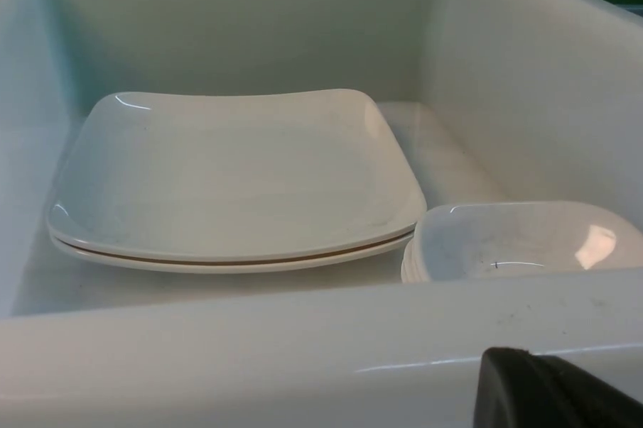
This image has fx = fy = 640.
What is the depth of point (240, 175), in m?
0.478
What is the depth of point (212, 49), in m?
0.578
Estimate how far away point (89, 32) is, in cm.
56.1
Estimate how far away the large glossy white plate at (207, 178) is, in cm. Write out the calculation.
Physical size ≈ 24.6 cm
Opposite edges: (58, 179), (413, 174)
Size in pixels = √((413 - 58)² + (179 - 174)²) = 355 px
Distance = focal length × physical size / size in pixels = 640 × 24.6 / 355 = 44.3 cm
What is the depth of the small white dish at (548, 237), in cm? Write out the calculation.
Physical size ≈ 12.4 cm
Opposite edges: (408, 245), (639, 231)
Size in pixels = √((639 - 408)² + (245 - 231)²) = 231 px
Distance = focal length × physical size / size in pixels = 640 × 12.4 / 231 = 34.4 cm
